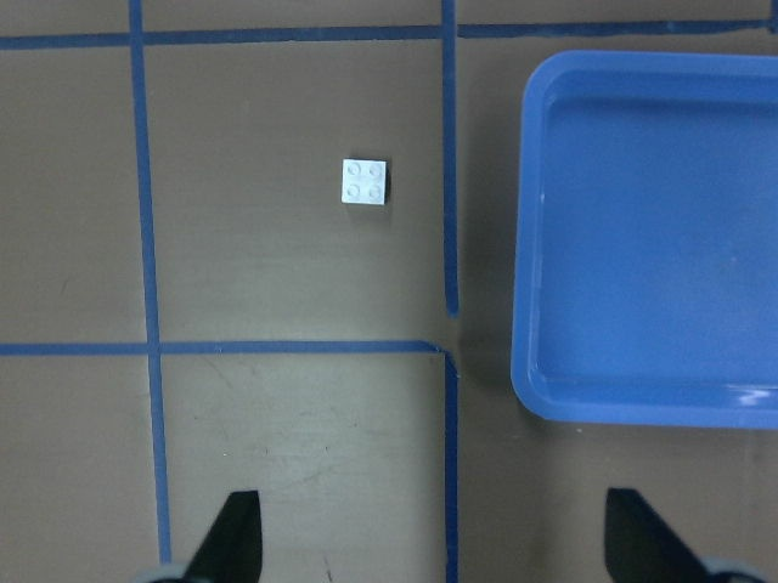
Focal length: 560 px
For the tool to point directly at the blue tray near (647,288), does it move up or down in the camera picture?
Up
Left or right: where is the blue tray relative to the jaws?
Right
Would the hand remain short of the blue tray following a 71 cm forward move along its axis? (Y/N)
N
